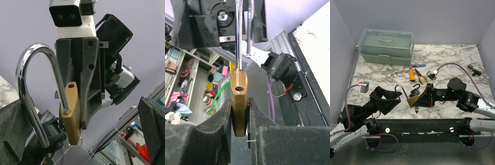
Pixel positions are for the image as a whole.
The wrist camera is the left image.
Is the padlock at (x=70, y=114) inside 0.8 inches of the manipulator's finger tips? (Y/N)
N.
